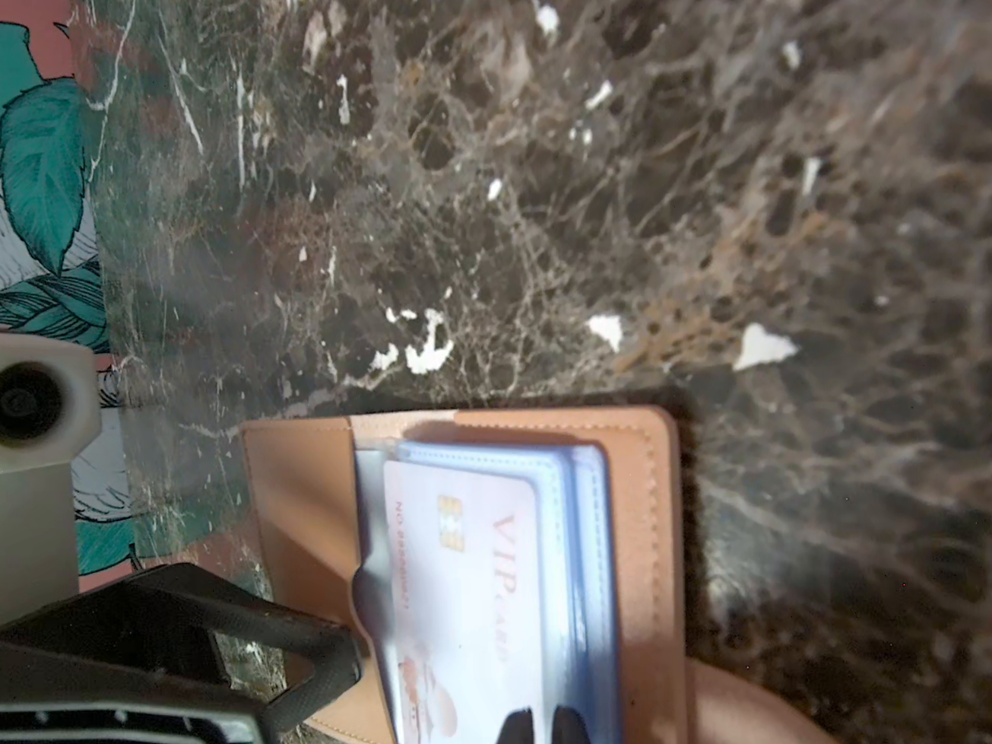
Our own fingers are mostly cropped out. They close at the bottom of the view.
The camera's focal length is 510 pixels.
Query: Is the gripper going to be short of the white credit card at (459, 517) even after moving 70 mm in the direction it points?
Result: Nope
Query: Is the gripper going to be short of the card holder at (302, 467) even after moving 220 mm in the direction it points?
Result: Nope
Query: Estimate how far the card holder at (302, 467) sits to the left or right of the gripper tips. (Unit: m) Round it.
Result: 0.08 to the left
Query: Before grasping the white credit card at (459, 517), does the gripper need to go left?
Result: Yep
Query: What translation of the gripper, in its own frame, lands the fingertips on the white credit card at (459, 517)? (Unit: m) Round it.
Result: 0.02 to the left, 0.02 up and 0.03 forward
